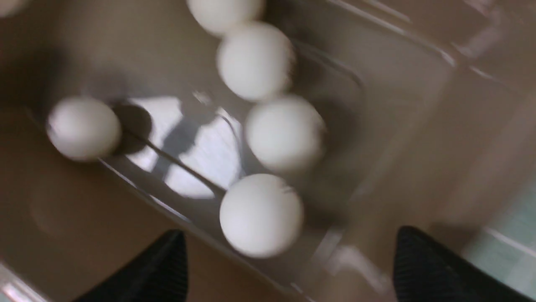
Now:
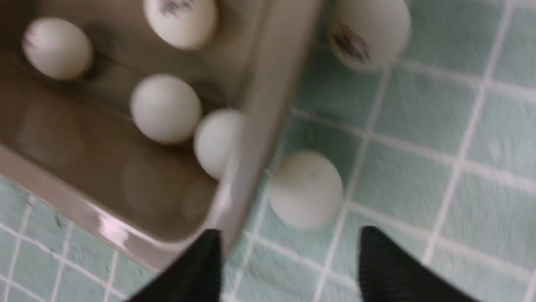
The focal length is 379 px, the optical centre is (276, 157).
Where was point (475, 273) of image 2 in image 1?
out of view
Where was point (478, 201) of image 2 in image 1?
out of view
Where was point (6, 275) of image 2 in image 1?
out of view
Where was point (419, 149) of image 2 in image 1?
out of view
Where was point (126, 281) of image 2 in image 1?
out of view
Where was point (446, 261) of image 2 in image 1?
out of view
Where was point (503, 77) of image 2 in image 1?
out of view
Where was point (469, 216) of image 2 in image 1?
out of view
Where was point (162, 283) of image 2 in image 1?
on the gripper
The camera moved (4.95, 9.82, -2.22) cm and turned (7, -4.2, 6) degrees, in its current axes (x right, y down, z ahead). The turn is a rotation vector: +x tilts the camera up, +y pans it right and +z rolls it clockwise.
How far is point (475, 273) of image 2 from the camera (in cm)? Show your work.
In image 1: out of view, so can't triangulate
Depth ≈ 19.5 cm
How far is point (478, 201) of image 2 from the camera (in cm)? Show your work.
In image 1: out of view, so can't triangulate
Depth ≈ 19.4 cm
